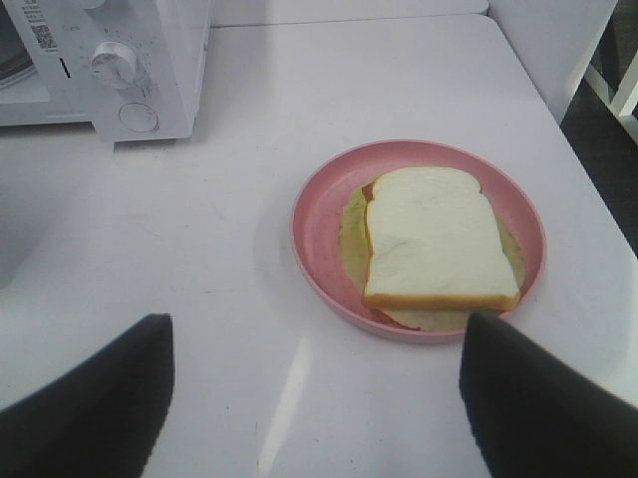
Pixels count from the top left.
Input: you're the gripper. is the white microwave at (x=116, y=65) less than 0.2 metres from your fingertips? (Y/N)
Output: N
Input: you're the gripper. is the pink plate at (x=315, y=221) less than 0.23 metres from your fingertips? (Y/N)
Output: N
